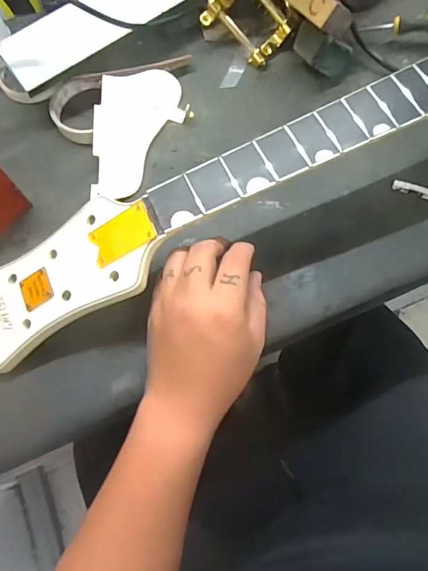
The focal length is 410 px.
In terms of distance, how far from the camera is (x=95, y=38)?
0.439 metres

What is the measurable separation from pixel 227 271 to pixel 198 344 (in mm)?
60

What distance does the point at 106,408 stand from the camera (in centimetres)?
35.4

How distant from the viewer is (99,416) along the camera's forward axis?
352mm

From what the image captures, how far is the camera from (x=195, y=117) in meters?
0.461

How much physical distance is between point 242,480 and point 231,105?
48.2 centimetres

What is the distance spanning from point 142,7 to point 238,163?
249 millimetres

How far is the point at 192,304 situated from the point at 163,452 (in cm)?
11.0

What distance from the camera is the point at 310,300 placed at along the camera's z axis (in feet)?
1.248

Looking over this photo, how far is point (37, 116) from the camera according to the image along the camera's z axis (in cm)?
46.0

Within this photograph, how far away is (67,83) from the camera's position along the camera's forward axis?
1.514 feet

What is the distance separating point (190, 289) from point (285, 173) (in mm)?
121

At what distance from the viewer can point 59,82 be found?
45.8 centimetres

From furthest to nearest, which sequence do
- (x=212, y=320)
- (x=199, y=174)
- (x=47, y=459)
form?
(x=47, y=459) > (x=199, y=174) > (x=212, y=320)

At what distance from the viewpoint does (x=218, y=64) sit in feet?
1.592

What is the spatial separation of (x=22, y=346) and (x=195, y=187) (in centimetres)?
20.1

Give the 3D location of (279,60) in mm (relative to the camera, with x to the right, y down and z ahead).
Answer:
(78, -265, 472)

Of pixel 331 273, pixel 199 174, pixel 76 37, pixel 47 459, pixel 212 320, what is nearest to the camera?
pixel 212 320

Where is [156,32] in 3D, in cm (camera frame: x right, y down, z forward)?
(-7.0, -30.6, 48.6)

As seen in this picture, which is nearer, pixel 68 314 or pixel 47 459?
pixel 68 314

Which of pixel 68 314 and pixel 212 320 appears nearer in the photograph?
pixel 212 320

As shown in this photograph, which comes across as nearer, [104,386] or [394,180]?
[104,386]

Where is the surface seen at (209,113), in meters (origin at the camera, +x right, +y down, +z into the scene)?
(-0.005, -0.198, 0.464)
